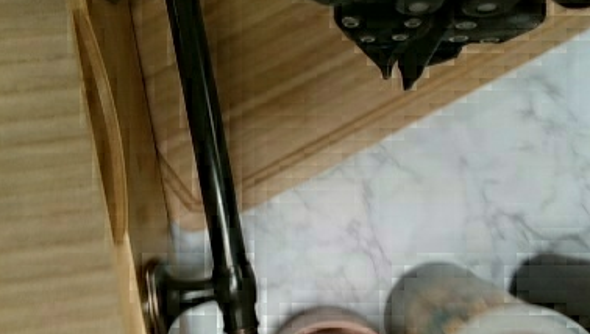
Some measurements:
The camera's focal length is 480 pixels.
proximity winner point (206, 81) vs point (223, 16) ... Point (206, 81).
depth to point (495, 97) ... 40.6 centimetres.
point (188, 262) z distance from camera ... 39.6 centimetres.
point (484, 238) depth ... 40.8 centimetres.
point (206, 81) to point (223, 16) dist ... 9.8 centimetres.
